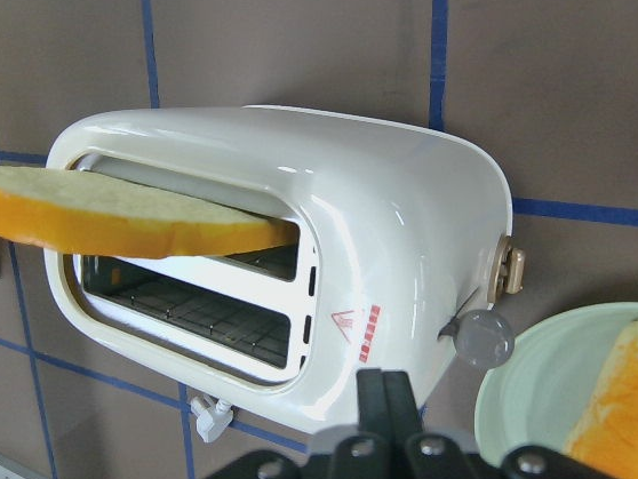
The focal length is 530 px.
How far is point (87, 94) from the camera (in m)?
0.484
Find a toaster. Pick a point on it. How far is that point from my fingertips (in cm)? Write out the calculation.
Where the fingertips would meet: at (382, 402), depth ~ 16.0 cm
Toaster: at (398, 208), depth ~ 20.3 cm
Forward = object depth - fingertip depth = 20.3 - 16.0 = 4.3 cm
Right of the fingertips ~ 0.9 cm
Down from the fingertips ~ -5.9 cm
Distance = sqrt(forward**2 + right**2 + down**2) = sqrt(4.3**2 + 0.9**2 + (-5.9)**2) = 7.4 cm
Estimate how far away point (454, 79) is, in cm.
33.3
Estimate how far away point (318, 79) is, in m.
0.376
